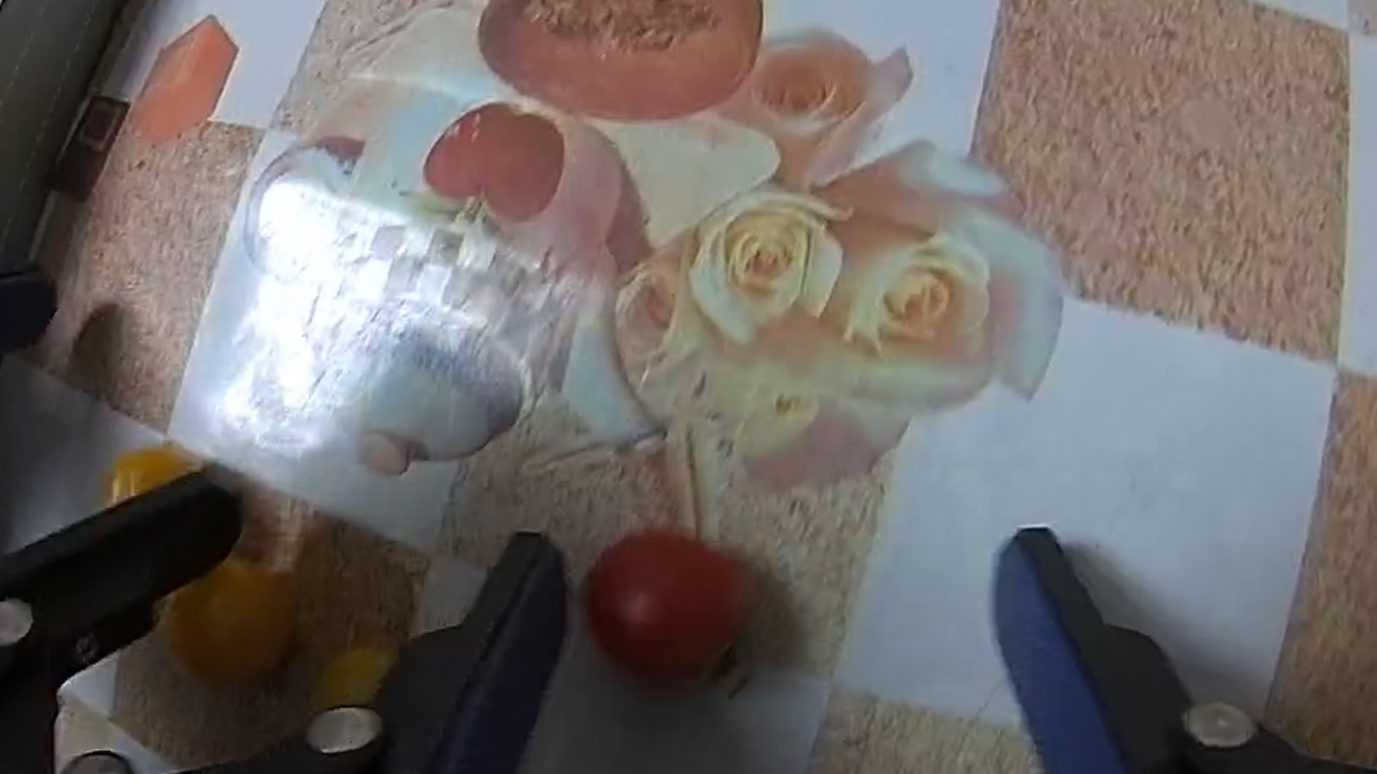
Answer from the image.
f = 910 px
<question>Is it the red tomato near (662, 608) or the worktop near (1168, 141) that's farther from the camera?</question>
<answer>the worktop</answer>
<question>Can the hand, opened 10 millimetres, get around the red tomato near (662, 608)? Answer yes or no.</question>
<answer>no</answer>
